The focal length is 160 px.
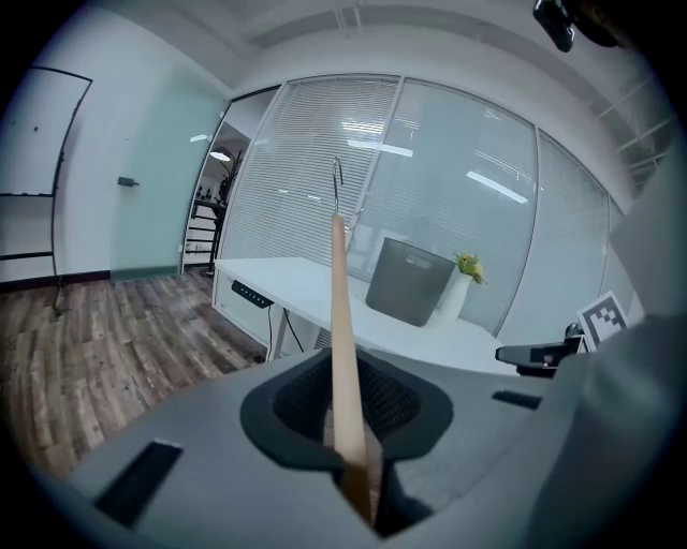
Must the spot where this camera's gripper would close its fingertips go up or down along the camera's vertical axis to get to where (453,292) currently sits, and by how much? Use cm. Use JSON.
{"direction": "down", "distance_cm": 4.6}

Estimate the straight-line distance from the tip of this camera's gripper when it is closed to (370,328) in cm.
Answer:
30.5

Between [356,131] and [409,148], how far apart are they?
1.223 ft

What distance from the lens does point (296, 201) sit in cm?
103.1

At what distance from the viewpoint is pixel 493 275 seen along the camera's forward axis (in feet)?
2.489

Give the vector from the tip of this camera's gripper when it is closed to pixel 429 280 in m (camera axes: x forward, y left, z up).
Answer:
(0.354, -0.258, 0.026)

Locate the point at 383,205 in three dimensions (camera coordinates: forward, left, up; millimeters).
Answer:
(893, -237, 387)

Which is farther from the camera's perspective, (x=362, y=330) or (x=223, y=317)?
(x=223, y=317)

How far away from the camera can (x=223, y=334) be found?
111.1 cm

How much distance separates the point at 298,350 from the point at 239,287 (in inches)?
33.29

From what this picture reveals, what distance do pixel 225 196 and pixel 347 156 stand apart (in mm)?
1737

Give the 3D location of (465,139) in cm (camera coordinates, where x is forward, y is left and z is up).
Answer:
(71.5, -78.0, 84.3)

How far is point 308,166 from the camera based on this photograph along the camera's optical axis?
99.4 cm

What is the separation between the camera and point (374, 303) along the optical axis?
52.9 centimetres

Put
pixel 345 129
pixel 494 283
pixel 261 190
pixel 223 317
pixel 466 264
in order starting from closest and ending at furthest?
pixel 466 264, pixel 494 283, pixel 345 129, pixel 261 190, pixel 223 317

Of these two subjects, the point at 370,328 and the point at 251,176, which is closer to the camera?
the point at 370,328

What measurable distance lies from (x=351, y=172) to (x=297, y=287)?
2.684 ft

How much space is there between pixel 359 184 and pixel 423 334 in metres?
0.866

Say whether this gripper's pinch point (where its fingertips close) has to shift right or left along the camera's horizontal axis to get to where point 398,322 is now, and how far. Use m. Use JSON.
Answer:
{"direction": "right", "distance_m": 0.171}

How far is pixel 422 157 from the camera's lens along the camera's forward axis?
31.72 inches

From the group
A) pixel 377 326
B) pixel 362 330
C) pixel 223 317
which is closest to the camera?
pixel 362 330

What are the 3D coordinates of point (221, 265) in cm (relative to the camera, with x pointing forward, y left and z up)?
(44.4, 38.3, 2.0)

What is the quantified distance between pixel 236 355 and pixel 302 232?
100.7cm

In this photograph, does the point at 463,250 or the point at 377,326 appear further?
the point at 463,250

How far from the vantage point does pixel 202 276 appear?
176.3 cm

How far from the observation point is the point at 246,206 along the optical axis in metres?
1.149

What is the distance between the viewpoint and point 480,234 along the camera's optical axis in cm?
76.5
